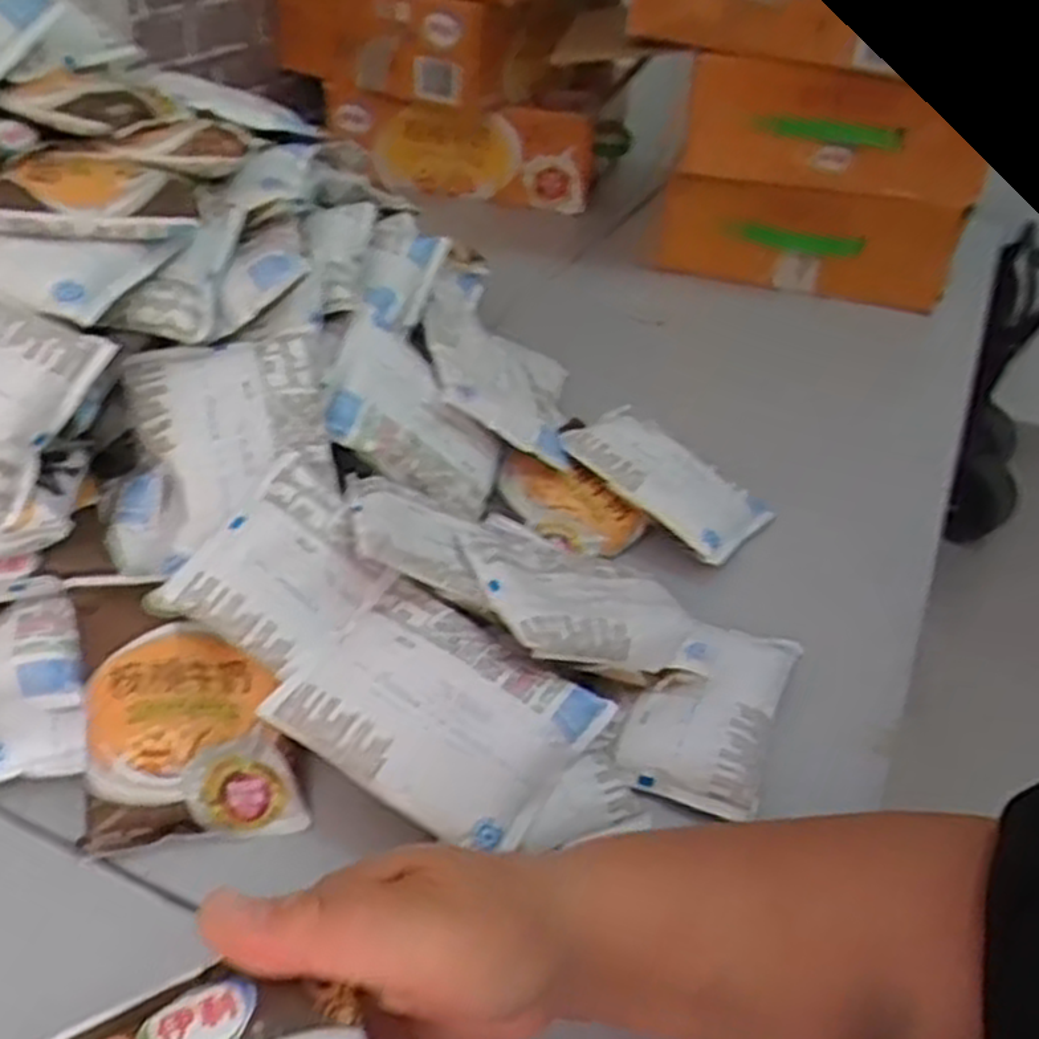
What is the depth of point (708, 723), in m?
0.517
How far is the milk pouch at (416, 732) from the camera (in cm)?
47.4
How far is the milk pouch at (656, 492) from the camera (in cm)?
67.1
